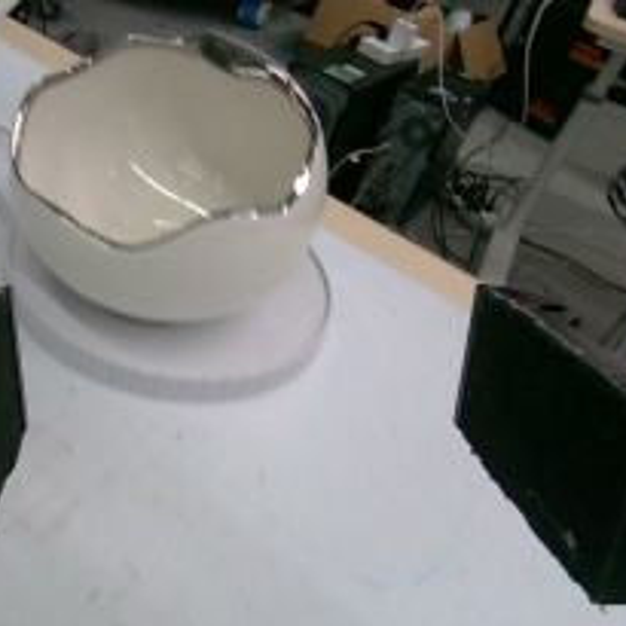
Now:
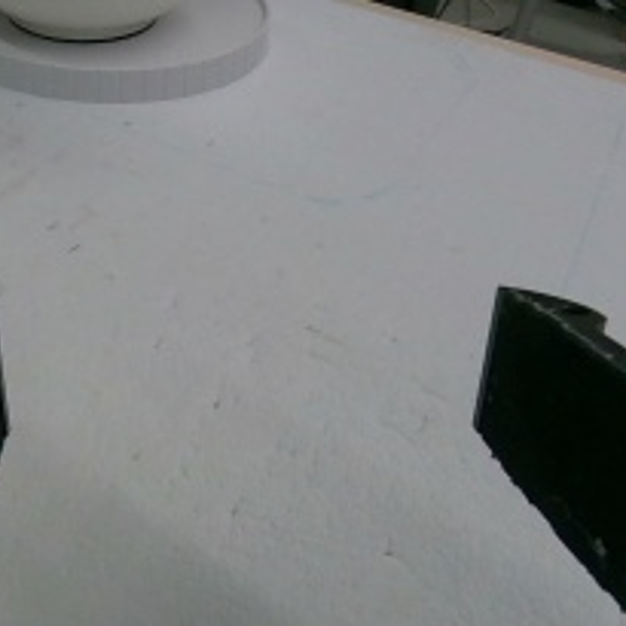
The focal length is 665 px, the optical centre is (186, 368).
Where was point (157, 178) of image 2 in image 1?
[204, 526]
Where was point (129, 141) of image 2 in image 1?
[180, 463]
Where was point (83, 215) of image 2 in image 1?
[126, 577]
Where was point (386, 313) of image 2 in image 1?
out of view
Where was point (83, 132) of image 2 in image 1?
[134, 443]
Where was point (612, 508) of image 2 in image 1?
on the gripper
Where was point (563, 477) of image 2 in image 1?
on the gripper
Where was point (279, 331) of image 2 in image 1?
out of view
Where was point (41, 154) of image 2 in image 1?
[88, 472]
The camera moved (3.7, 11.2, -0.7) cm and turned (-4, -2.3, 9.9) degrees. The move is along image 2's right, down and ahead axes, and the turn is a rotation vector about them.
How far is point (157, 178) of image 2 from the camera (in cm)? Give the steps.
Same point in image 1: (204, 526)
Lens distortion: small
Without the rotation = (204, 526) rotated by (4, 2.3, -9.9) degrees = (253, 471)
Parallax in y = 471 - 178 = 293 px
Pixels from centre = 471 - 368 = 103 px
Depth = (focal length * move down - pixels from centre * move ahead) / parallax = (665 * 11.2 - 103 * (-0.7)) / 293 = (7448 - (-72.1)) / 293 = 7520.1 / 293 = 25.7 cm
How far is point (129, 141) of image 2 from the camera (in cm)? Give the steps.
Same point in image 1: (180, 463)
Lens distortion: small
Without the rotation = (180, 463) rotated by (4, 2.3, -9.9) degrees = (219, 414)
Parallax in y = 414 - 141 = 273 px
Pixels from centre = 414 - 368 = 46 px
Depth = (focal length * move down - pixels from centre * move ahead) / parallax = (665 * 11.2 - 46 * (-0.7)) / 273 = (7448 - (-32.2)) / 273 = 7480.2 / 273 = 27.4 cm
